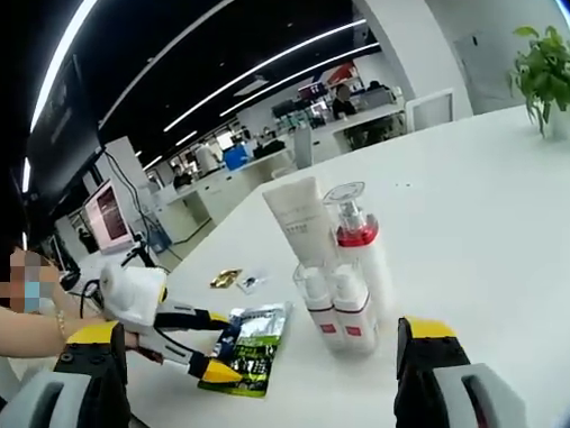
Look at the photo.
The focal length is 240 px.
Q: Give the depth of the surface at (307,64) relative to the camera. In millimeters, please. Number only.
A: 5106
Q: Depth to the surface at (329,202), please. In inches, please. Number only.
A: 8.6
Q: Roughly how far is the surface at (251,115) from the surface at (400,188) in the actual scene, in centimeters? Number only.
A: 573.8
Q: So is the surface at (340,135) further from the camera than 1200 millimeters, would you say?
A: Yes
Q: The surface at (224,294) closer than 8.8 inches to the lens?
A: No
